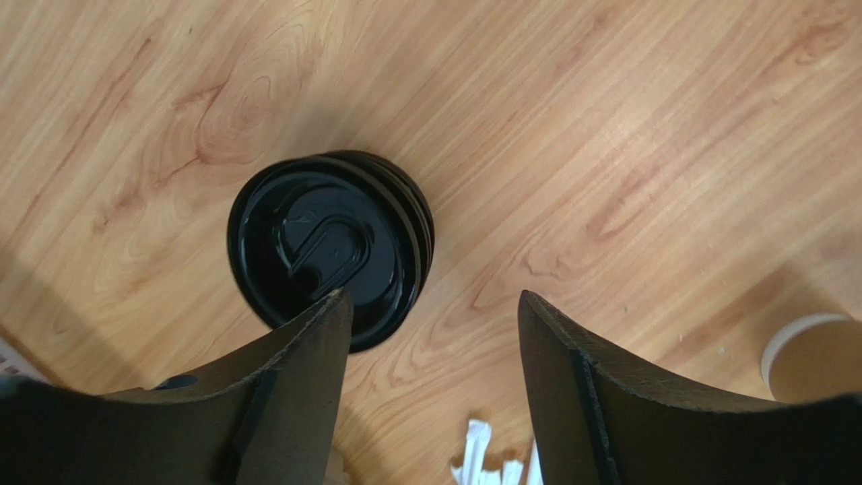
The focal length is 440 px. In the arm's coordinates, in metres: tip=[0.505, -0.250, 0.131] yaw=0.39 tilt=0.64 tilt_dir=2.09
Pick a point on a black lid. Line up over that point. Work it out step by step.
Black lid: pixel (330, 226)
Going straight down, the gripper lands at: (454, 236)
Offset right in the image ≈ -0.057 m
Offset up in the image ≈ 0.013 m
Image right, in the arm's axes = (cos(yaw), sin(yaw)) = (cos(0.39), sin(0.39)) = (0.925, 0.380)
Image up, in the arm's axes = (-sin(yaw), cos(yaw)) = (-0.380, 0.925)
Move = offset right × image right + offset up × image up = -0.057 × (0.925, 0.380) + 0.013 × (-0.380, 0.925) = (-0.058, -0.010) m
Target = tip + move = (0.505, -0.250) + (-0.058, -0.010) = (0.447, -0.260) m
Distance to move = √((-0.058)² + (-0.010)²) = 0.059 m
Lined up before moving (within 0.02 m)? 0.059 ≥ 0.02, so no
